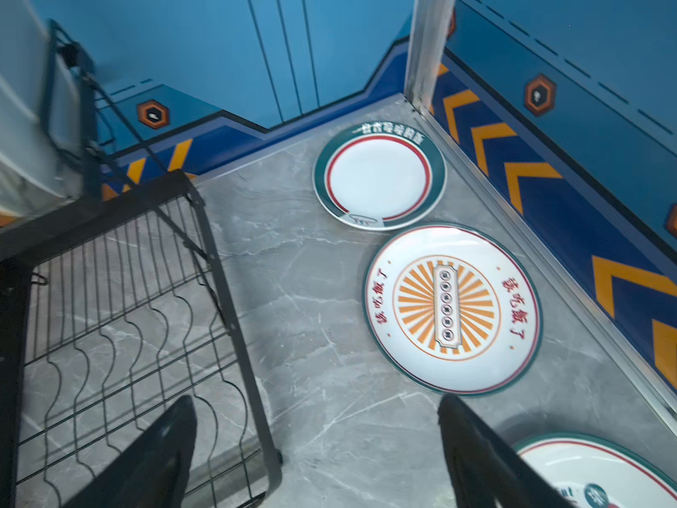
Query: ok so the surface at column 36, row 225 and the surface at column 609, row 391, which one is further away from the camera in this shot
Result: the surface at column 609, row 391
Query: ok so the surface at column 361, row 208 and the surface at column 558, row 485, which one is further away from the camera in this shot
Result: the surface at column 361, row 208
Query: ok so the surface at column 572, row 279 and the surface at column 123, row 420, which one is further away from the camera in this shot
Result: the surface at column 572, row 279
Query: Tell me how far into the scene the surface at column 127, row 424 sits, measured from the camera. Give it in millimetres.
Result: 335 mm
Query: What's the distance between the surface at column 558, row 485 and the surface at column 123, row 420 in millimetres?
Result: 477 mm
Query: Estimate how far the surface at column 127, row 424 lies from the surface at column 36, row 225 in the physical scene. Give it in millimetres.
Result: 278 mm
